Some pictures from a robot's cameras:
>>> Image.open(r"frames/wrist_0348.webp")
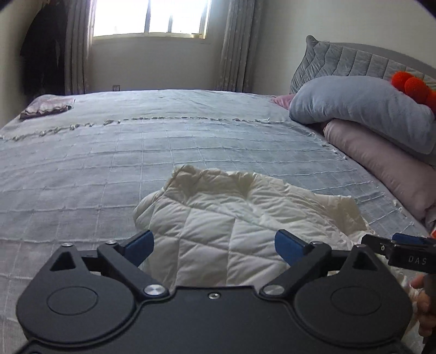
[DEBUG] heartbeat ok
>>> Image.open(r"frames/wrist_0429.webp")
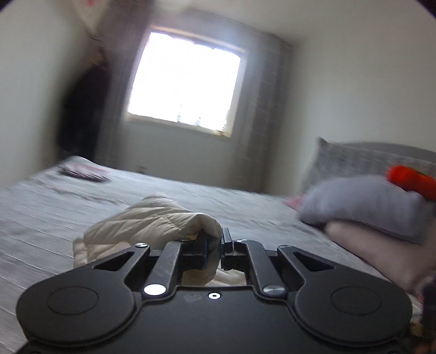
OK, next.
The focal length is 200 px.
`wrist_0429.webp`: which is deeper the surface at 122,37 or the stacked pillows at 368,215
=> surface at 122,37
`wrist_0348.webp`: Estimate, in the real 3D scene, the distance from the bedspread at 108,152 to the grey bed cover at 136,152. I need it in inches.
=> 3
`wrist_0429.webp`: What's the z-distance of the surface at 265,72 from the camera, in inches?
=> 94
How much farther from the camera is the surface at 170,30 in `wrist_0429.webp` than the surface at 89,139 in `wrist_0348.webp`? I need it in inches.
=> 63
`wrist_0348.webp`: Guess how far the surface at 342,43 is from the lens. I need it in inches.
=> 40
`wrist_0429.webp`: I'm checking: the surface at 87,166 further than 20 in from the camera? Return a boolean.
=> True
